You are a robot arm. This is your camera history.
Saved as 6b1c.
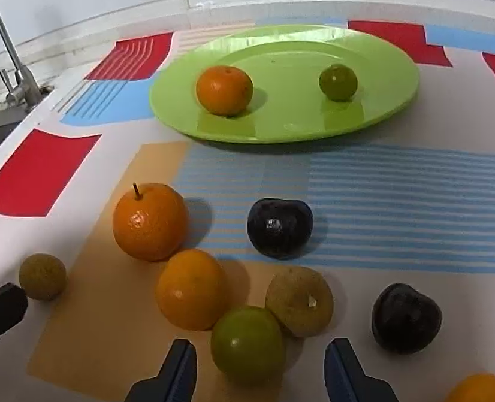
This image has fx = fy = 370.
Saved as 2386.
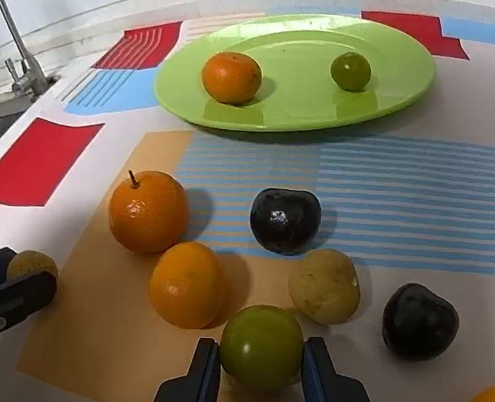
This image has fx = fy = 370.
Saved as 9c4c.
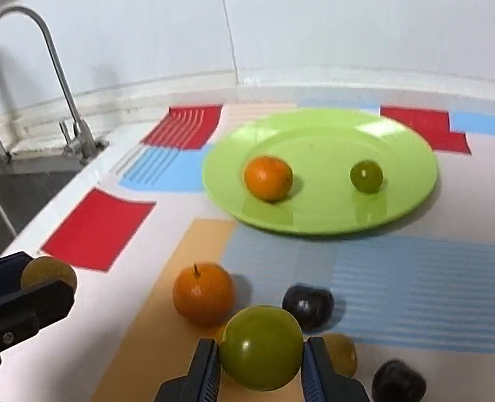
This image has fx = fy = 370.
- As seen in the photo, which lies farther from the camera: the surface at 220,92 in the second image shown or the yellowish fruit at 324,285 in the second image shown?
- the surface at 220,92 in the second image shown
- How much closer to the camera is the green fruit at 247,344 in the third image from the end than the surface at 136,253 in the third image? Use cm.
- 17.3 centimetres
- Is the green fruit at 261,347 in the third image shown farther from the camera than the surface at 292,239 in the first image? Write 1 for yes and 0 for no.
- 0
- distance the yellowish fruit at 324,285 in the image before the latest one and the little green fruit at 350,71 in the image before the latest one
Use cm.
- about 16.9 centimetres
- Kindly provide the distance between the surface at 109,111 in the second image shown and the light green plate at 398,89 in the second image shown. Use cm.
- about 23.5 centimetres
